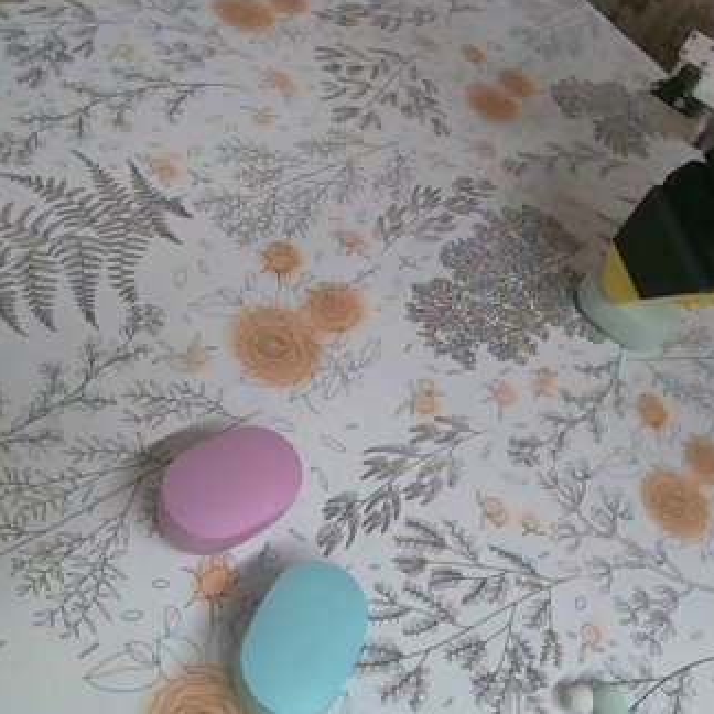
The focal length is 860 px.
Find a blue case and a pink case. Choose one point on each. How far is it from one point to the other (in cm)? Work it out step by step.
Blue case: at (300, 648), depth ≈ 30.8 cm
Pink case: at (232, 485), depth ≈ 33.7 cm
Difference in the image plane ≈ 6.1 cm
Depth difference = 33.7 - 30.8 = 2.9 cm
Straight-line distance = sqrt(difference in the image plane^2 + depth difference^2) = sqrt(6.1^2 + 2.9^2) = 6.8 cm
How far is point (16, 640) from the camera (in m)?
0.299
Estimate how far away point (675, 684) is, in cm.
37.9
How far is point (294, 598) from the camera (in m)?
0.318
